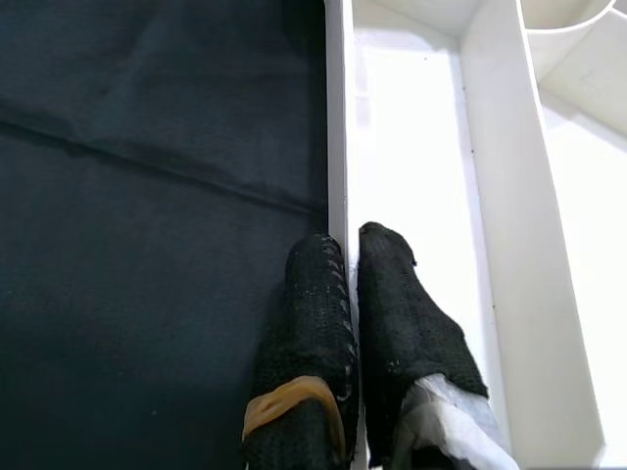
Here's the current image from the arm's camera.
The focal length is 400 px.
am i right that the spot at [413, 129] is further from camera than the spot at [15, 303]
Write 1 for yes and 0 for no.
1
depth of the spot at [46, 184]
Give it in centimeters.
12.7 centimeters
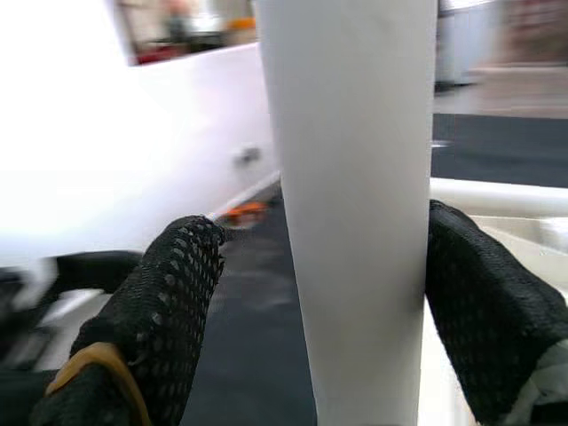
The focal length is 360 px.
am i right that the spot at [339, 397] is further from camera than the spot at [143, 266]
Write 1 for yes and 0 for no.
1
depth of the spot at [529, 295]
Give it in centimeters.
5.9 centimeters
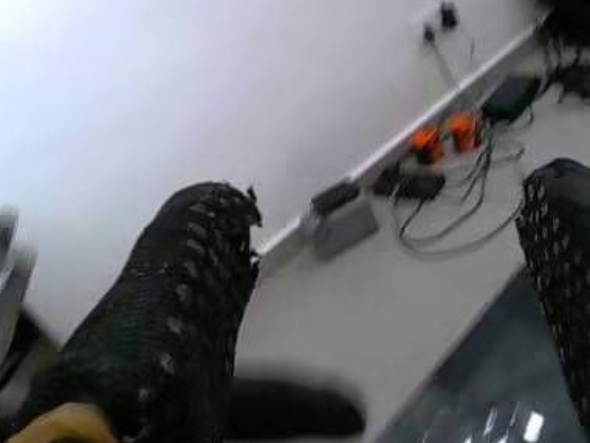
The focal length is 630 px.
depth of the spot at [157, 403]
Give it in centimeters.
6.8 centimeters
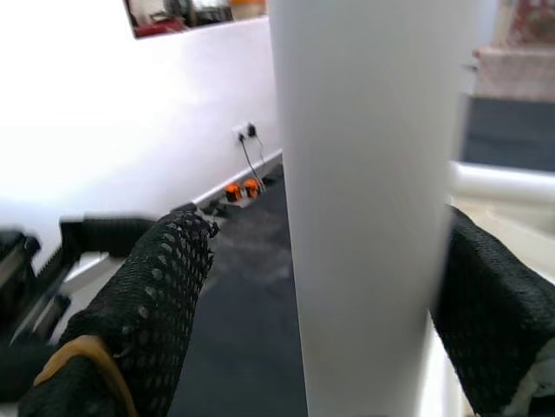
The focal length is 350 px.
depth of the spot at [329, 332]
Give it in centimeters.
7.7 centimeters
